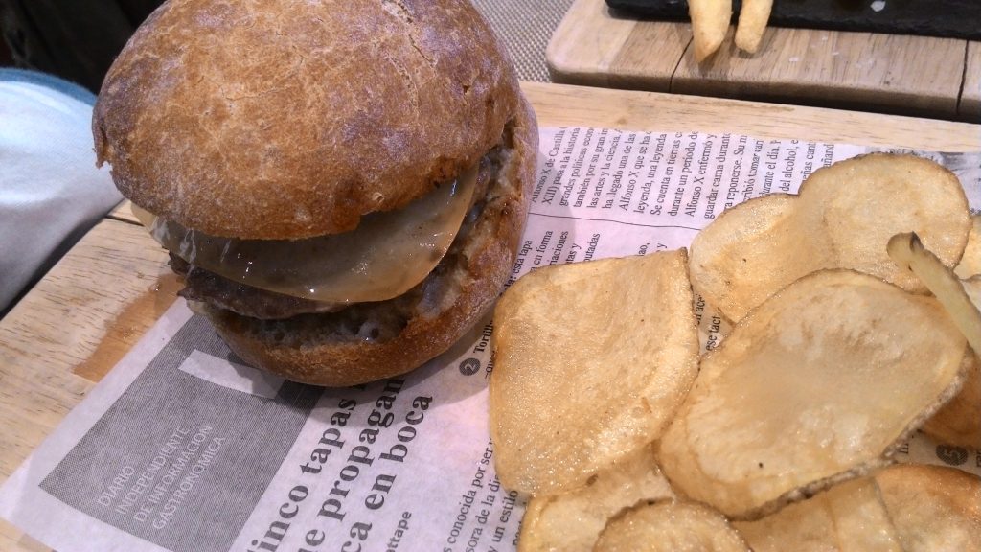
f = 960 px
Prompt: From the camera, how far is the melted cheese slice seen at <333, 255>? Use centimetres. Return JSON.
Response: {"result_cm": 24.6}

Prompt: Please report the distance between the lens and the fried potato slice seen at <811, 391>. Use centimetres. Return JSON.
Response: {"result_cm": 21.1}

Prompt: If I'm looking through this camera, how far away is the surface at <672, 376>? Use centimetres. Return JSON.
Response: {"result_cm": 23.2}

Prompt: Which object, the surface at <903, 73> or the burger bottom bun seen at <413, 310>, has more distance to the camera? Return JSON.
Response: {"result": "surface at <903, 73>"}

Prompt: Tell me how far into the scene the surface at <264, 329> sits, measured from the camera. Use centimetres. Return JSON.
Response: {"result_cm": 26.0}

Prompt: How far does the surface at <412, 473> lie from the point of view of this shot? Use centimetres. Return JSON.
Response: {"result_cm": 24.9}

